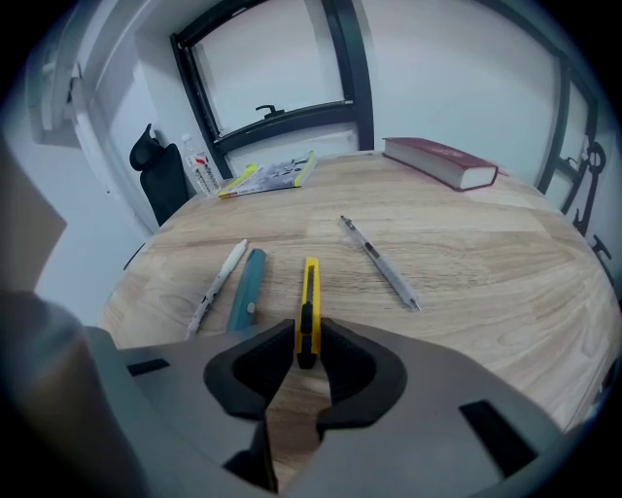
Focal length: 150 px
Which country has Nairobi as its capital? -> Kenya
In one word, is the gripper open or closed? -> Open
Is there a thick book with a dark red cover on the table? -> Yes, a thick dark red book lies on the table.
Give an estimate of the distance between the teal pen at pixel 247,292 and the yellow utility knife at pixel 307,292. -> 55 millimetres
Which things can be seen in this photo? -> Pens, a yellow cutter, books, a bottle, a table, a chair, windows and a gripper
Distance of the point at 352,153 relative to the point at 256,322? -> 561 millimetres
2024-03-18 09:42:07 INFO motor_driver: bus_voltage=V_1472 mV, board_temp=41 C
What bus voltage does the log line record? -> V_1472 mV
